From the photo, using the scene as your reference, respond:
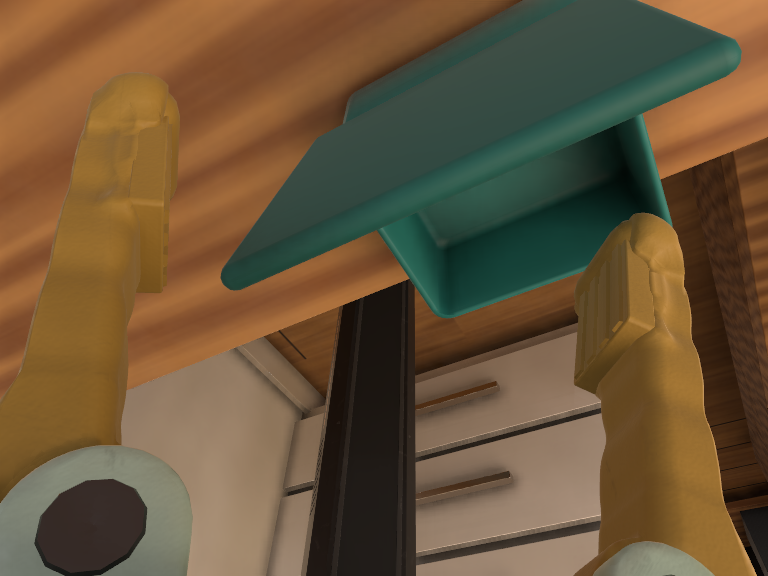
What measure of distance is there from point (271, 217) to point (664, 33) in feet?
0.367

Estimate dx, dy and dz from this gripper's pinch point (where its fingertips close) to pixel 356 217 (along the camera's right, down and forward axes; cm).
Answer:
(-1.0, 0.4, 0.1)

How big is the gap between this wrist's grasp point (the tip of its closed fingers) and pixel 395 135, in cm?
4.8

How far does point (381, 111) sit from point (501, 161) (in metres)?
0.109

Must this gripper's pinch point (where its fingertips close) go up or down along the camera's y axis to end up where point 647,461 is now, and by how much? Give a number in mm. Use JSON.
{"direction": "down", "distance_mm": 48}

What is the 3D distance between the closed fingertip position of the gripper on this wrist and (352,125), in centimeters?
10.3

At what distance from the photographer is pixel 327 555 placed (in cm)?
58.0

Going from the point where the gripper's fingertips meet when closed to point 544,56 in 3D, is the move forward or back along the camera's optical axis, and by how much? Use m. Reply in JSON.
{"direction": "forward", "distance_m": 0.028}

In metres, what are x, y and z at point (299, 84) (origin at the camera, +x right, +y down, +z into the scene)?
(-0.046, -0.111, 0.304)

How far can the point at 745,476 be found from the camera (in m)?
1.925

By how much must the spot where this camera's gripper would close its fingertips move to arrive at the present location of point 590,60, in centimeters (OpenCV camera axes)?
(4.7, -3.4, 0.3)

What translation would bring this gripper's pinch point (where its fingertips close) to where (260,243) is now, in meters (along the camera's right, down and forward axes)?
(-0.037, 0.009, 0.017)

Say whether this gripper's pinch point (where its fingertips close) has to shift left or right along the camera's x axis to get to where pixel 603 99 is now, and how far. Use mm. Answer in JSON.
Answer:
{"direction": "right", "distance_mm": 42}

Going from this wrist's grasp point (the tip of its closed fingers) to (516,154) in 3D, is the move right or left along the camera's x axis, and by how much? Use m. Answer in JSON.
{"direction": "right", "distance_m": 0.025}

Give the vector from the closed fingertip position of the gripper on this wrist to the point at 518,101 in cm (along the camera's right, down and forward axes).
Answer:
(3.0, -2.5, 0.5)

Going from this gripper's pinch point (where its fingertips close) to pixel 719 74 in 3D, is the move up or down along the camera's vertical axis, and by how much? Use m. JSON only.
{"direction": "up", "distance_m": 0.020}

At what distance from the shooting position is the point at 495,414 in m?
1.266

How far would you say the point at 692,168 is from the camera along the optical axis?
107.5cm

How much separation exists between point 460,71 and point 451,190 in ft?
0.320

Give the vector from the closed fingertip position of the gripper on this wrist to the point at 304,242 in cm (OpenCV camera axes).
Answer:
(-2.3, 1.0, 0.6)
